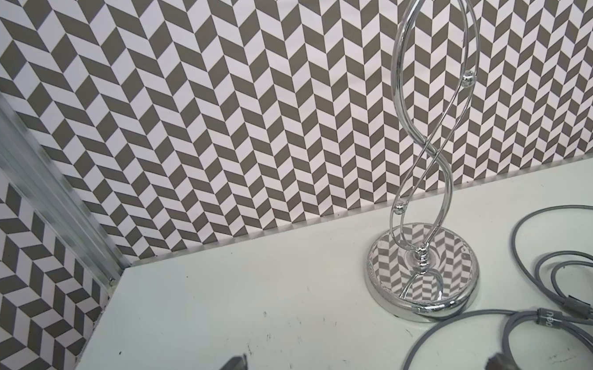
**Question:** Tell me which of point (474, 130) and the chrome stand at (420, 274) sits nearer to the lens. Return JSON.
**Answer:** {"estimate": "chrome stand at (420, 274)"}

**Question:** 88 cm: is point (301, 7) farther than that from the camera? Return JSON.
**Answer:** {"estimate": false}

**Question:** Which of point (260, 344) and point (26, 167) is at the front, depth-wise? Return JSON.
**Answer:** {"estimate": "point (260, 344)"}

**Question:** Distance, point (260, 344) to the chrome stand at (420, 274), in centimetres? Return JSON.
**Answer:** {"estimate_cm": 20.5}

**Question:** Between point (125, 261) and point (298, 303), what's the distance, in centimetres? Return JSON.
**Answer:** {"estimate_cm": 31.5}

**Question:** Would you say point (298, 303) lies more than 87 cm from where the camera is? Return JSON.
**Answer:** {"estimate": false}

**Question:** Is it more than 20 cm from the camera to point (468, 347)? Return JSON.
**Answer:** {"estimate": true}

